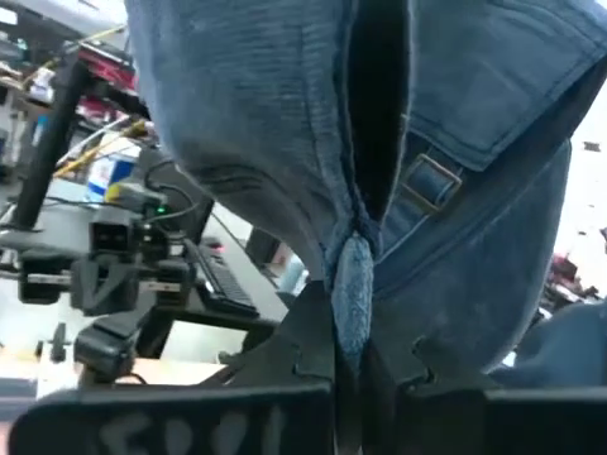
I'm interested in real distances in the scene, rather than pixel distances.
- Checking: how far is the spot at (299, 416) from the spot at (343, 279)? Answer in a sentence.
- They're about 0.049m apart.
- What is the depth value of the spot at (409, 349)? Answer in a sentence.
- I'd say 0.070m.
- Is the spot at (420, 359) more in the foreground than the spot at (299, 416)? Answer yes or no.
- No.
